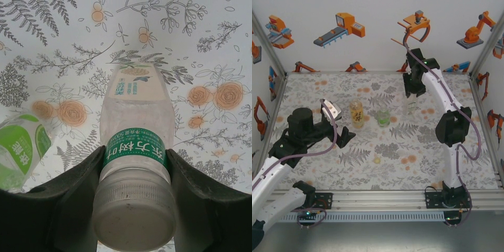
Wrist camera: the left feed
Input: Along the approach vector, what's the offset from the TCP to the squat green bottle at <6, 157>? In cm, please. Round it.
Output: I'd say 2 cm.
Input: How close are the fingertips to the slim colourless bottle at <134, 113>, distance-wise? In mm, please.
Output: It measures 28 mm.
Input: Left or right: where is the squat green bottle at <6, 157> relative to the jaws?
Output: My answer: left.
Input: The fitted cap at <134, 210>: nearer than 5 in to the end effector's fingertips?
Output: yes
